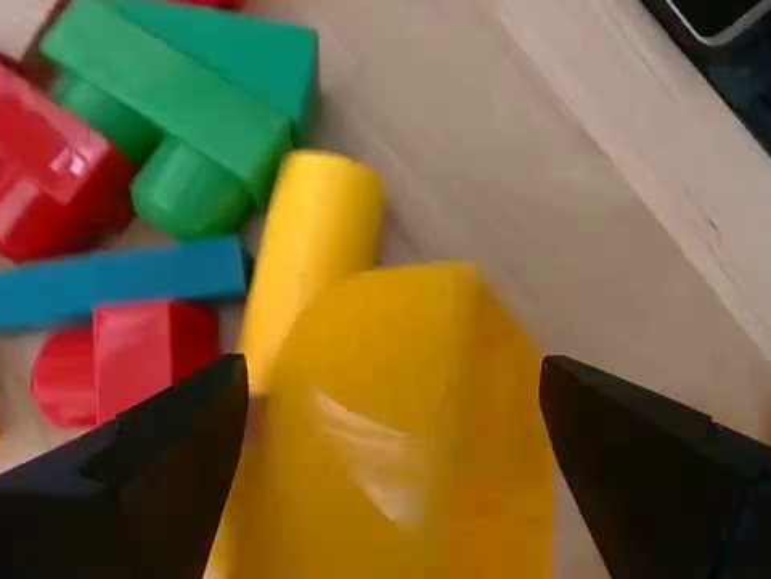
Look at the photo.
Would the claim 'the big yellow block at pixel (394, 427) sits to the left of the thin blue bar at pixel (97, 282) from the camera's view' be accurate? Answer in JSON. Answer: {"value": "no"}
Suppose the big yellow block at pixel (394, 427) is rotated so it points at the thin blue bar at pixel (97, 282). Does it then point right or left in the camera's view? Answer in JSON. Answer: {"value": "left"}
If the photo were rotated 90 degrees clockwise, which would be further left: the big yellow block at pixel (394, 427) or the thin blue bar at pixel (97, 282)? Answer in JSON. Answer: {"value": "the big yellow block"}
